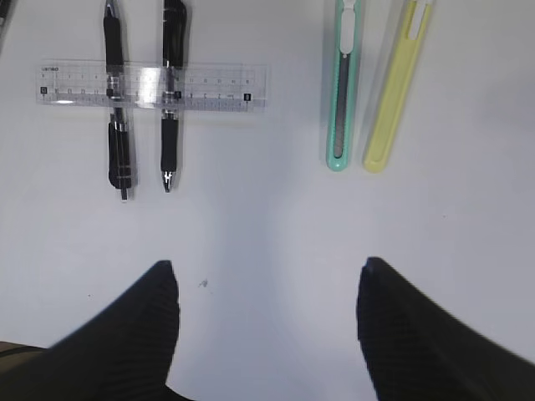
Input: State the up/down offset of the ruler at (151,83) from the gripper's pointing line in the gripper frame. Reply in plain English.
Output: A correction of 16 millimetres up.
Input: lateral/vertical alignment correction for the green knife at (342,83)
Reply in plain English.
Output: Slide 57 millimetres to the right and 19 millimetres up.
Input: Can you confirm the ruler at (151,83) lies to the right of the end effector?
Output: No
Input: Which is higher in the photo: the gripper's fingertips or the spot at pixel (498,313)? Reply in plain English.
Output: The gripper's fingertips are higher in the photo.
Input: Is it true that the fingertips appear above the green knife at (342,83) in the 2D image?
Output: No.
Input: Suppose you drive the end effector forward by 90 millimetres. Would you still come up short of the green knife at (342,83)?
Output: Yes
